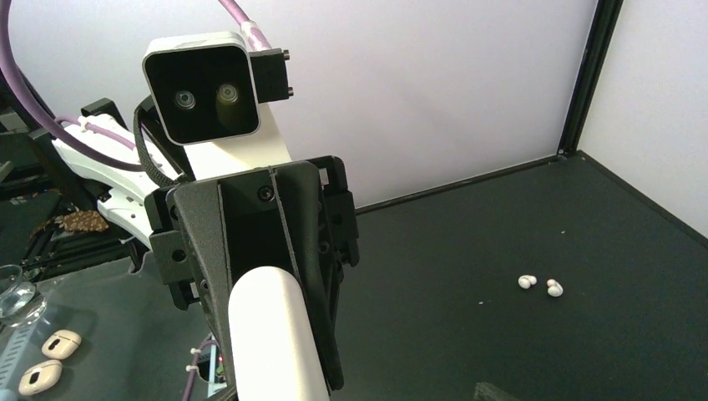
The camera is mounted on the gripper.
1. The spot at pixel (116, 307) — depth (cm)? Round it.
67 cm
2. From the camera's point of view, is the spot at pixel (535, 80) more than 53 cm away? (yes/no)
yes
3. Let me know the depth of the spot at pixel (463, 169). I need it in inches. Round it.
33 in
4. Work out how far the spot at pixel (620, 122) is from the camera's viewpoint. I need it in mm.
725 mm
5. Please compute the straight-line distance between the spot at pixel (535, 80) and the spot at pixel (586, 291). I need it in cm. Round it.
43 cm
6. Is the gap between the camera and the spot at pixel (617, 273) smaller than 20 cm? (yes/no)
no
